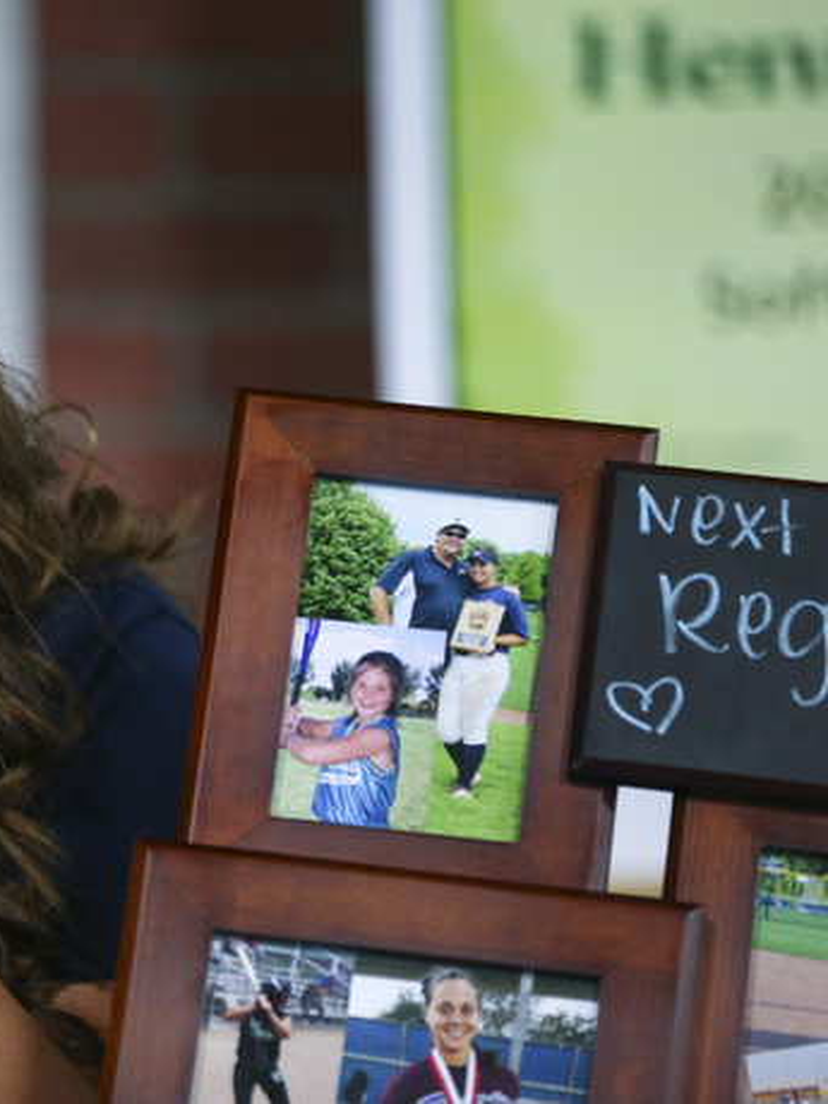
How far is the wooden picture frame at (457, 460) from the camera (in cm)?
221.5
